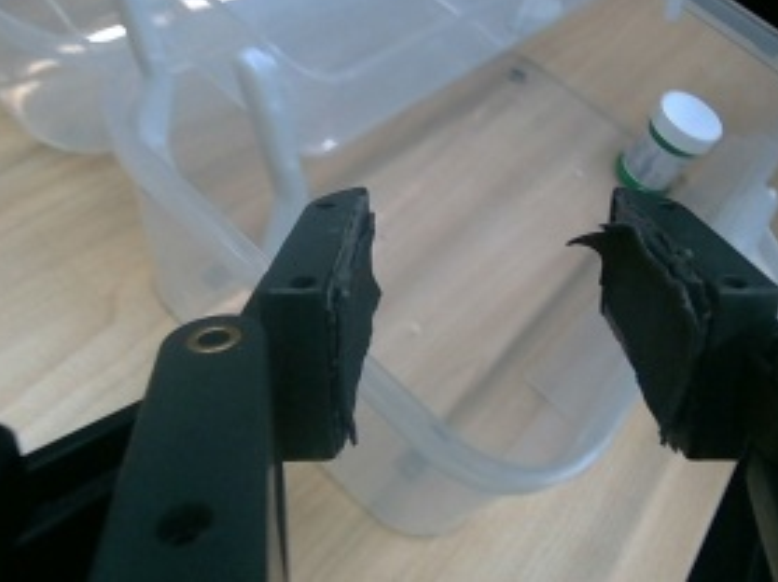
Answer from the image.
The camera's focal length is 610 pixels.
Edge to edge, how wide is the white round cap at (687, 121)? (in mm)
~39 mm
